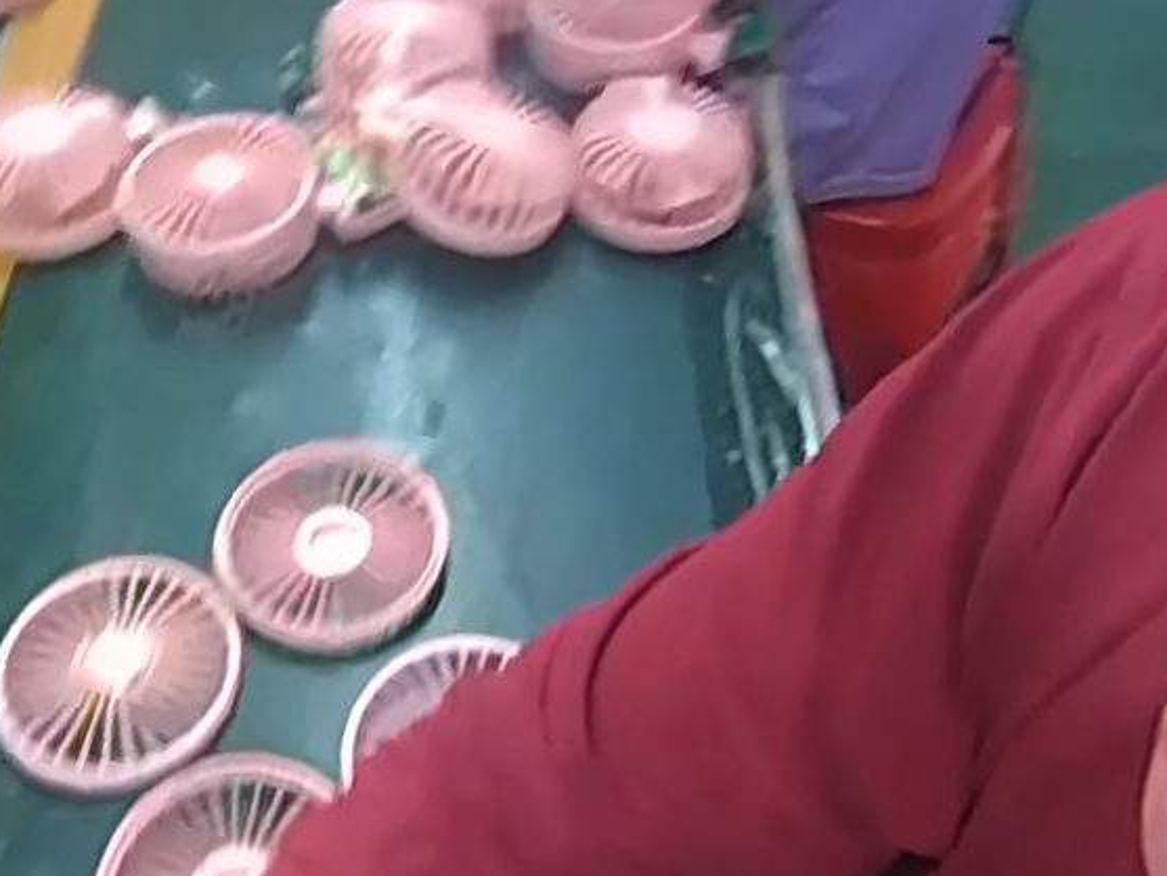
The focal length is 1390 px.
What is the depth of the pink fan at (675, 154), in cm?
67.4
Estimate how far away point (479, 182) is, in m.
0.63
